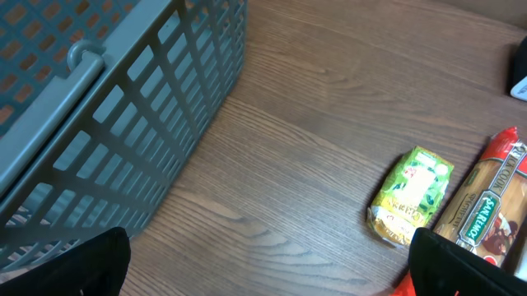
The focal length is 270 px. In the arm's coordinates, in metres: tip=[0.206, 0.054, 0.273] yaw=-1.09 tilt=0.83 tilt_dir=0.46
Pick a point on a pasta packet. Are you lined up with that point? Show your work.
Pasta packet: at (486, 215)
Where the gripper would land, going straight down: (258, 250)
Offset right in the picture: about 0.285 m
Offset up in the picture: about 0.043 m
Picture right, in the arm's axes = (cos(yaw), sin(yaw)) = (cos(-1.09), sin(-1.09)) = (0.462, -0.887)
Picture up, in the arm's axes = (-sin(yaw), cos(yaw)) = (0.887, 0.462)
Move = offset right * picture right + offset up * picture up = 0.285 * (0.462, -0.887) + 0.043 * (0.887, 0.462) = (0.170, -0.233) m
New position = tip + move = (0.206, 0.054) + (0.170, -0.233) = (0.376, -0.179) m
Distance to move = sqrt(0.170^2 + (-0.233)^2) = 0.288 m
Lined up (within 0.02 m)? 0.288 >= 0.02, so no
